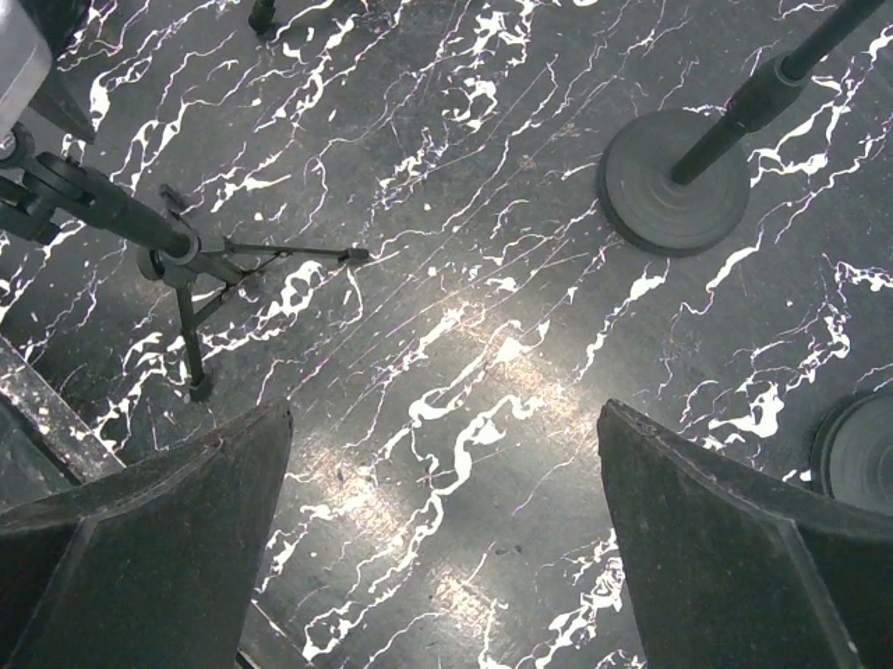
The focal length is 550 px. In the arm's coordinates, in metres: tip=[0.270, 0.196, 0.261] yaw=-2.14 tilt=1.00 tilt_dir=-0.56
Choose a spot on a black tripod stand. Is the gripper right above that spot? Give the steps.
Black tripod stand: pixel (175, 254)
Where the gripper would land: (449, 413)
Gap right in the picture ≈ -0.155 m
Gap up in the picture ≈ 0.088 m
Picture right, in the arm's axes = (cos(yaw), sin(yaw)) = (cos(-2.14), sin(-2.14)) = (-0.539, -0.842)
Picture up, in the arm's axes = (-sin(yaw), cos(yaw)) = (0.842, -0.539)
Move = gap right · picture right + gap up · picture up = -0.155 · (-0.539, -0.842) + 0.088 · (0.842, -0.539) = (0.158, 0.083) m
Goal = tip + move = (0.270, 0.196) + (0.158, 0.083) = (0.428, 0.279) m
Distance to move = √(0.158² + 0.083²) = 0.178 m
Lined up (within 0.02 m)? 0.178 ≥ 0.02, so no
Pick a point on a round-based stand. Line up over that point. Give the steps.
Round-based stand: pixel (664, 216)
Where the gripper would land: (449, 413)
Gap right in the picture ≈ 0.154 m
Gap up in the picture ≈ 0.139 m
Picture right, in the arm's axes = (cos(yaw), sin(yaw)) = (cos(-2.14), sin(-2.14)) = (-0.539, -0.842)
Picture up, in the arm's axes = (-sin(yaw), cos(yaw)) = (0.842, -0.539)
Move = gap right · picture right + gap up · picture up = 0.154 · (-0.539, -0.842) + 0.139 · (0.842, -0.539) = (0.034, -0.205) m
Goal = tip + move = (0.270, 0.196) + (0.034, -0.205) = (0.304, -0.009) m
Distance to move = √(0.034² + (-0.205)²) = 0.208 m
Lined up before the move (within 0.02 m)? 0.208 ≥ 0.02, so no
